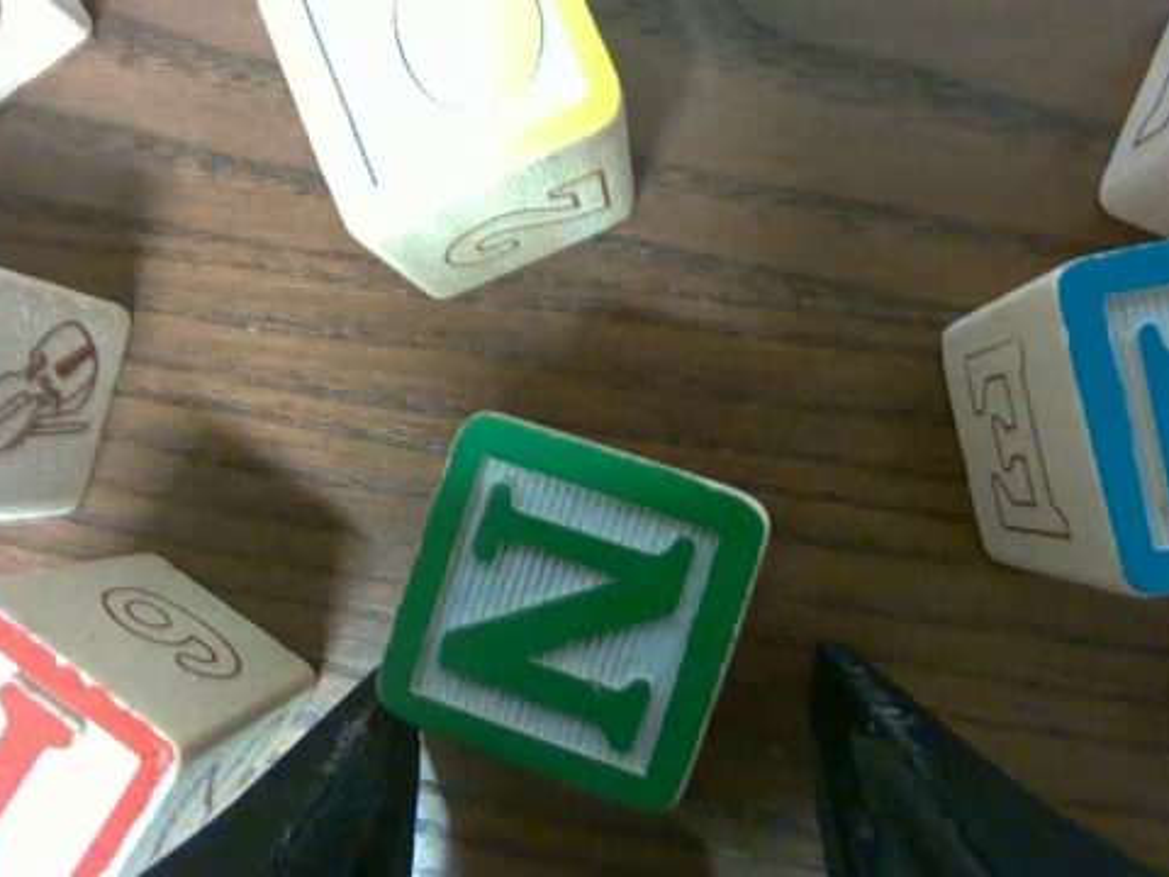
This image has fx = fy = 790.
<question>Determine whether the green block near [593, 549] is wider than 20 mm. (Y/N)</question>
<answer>Y</answer>
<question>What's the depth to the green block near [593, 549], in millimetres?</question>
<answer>Close to 74 mm.</answer>
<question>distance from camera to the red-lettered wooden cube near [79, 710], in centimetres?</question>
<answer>Around 7.5 cm.</answer>
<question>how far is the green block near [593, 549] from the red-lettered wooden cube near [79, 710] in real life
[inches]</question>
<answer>2.0 in or so.</answer>
